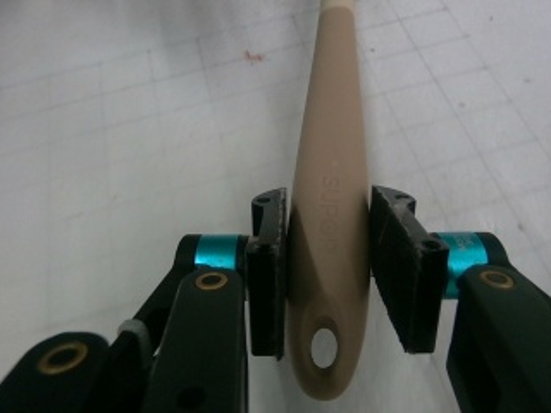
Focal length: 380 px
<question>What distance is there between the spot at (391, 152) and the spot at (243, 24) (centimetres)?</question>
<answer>approx. 9.8 cm</answer>
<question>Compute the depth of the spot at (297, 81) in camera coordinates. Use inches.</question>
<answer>approx. 6.4 in</answer>
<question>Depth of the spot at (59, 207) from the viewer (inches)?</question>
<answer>approx. 5.9 in</answer>
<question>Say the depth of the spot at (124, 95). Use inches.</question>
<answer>approx. 6.7 in</answer>
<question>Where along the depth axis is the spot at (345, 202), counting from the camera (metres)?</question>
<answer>approx. 0.090 m</answer>
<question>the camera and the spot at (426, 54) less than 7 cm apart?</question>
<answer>no</answer>
